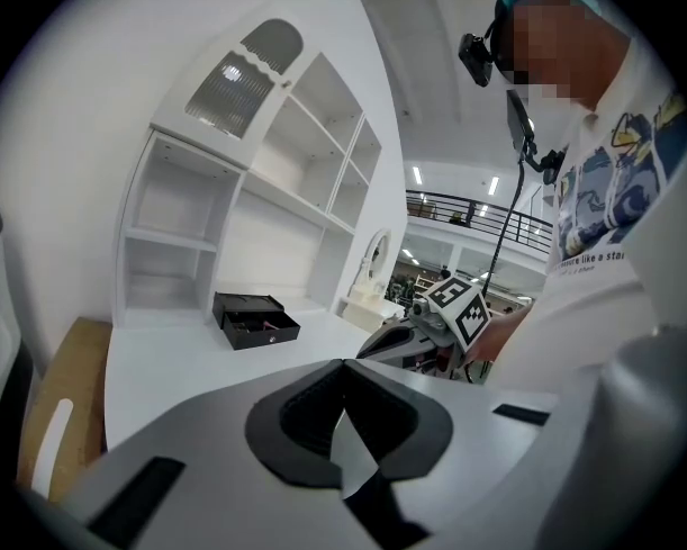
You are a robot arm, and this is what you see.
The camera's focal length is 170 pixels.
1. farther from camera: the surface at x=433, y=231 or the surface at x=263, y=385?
It would be the surface at x=433, y=231.
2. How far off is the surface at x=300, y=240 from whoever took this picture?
About 99 centimeters.
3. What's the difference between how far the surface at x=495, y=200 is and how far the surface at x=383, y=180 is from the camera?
Looks like 184 centimeters.
